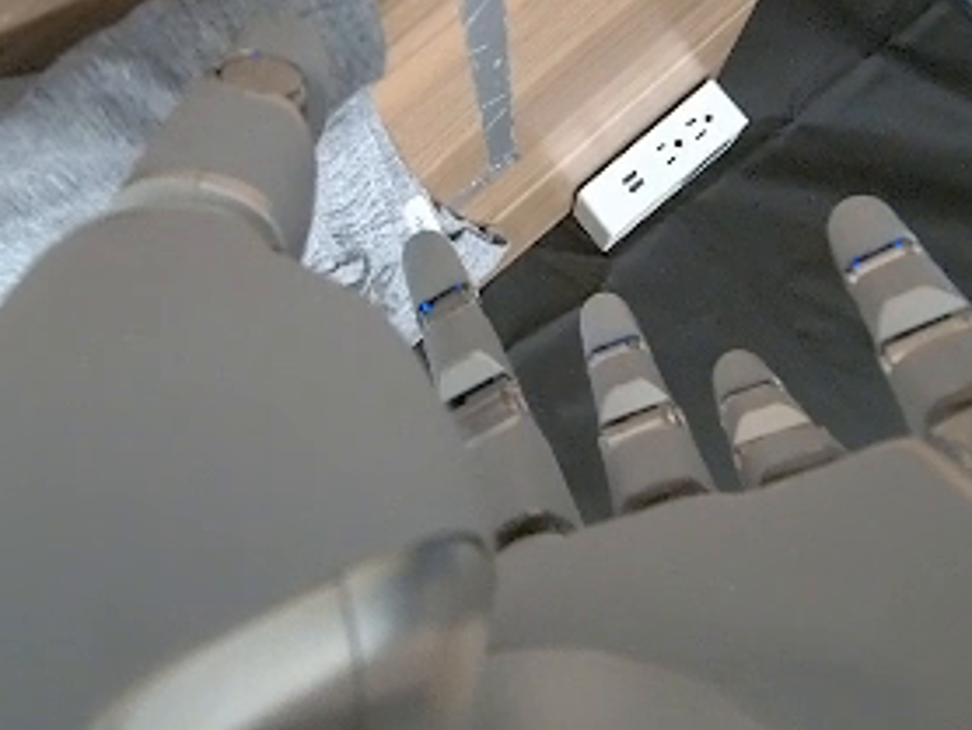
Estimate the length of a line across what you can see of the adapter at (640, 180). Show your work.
Physical size ≈ 15.1 cm
Edge pixels: (585, 229), (732, 99)
Apparent size = √((732 - 585)² + (229 - 99)²) = 196 px
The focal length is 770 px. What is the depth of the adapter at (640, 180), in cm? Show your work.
Depth = focal length × physical size / apparent size = 770 × 15.1 / 196 = 59.3 cm
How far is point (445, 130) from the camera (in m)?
0.345
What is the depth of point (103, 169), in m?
0.176
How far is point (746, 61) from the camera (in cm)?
68.3
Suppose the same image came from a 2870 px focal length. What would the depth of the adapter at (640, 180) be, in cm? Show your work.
Depth = focal length × physical size / apparent size = 2870 × 15.1 / 196 = 221.1 cm
